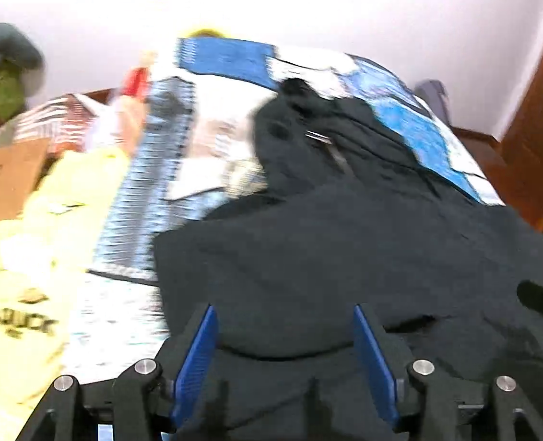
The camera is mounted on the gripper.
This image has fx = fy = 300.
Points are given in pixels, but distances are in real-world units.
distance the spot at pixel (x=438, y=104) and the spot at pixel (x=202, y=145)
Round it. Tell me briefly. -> It comes to 56 inches.
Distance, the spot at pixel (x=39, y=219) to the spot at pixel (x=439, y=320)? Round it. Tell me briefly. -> Roughly 20 inches.
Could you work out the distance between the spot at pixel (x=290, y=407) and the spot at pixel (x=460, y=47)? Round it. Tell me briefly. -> Looks like 76 inches.
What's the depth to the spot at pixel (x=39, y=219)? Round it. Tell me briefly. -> Close to 13 inches.
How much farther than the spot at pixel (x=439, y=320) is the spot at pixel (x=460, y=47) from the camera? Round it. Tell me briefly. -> Depth difference is 39 inches.
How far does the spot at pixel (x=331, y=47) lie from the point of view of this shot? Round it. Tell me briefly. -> I'd estimate 50 inches.
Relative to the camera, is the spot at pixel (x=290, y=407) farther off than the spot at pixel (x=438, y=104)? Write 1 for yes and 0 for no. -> 0
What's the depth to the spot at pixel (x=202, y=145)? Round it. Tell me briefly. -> Around 19 inches.
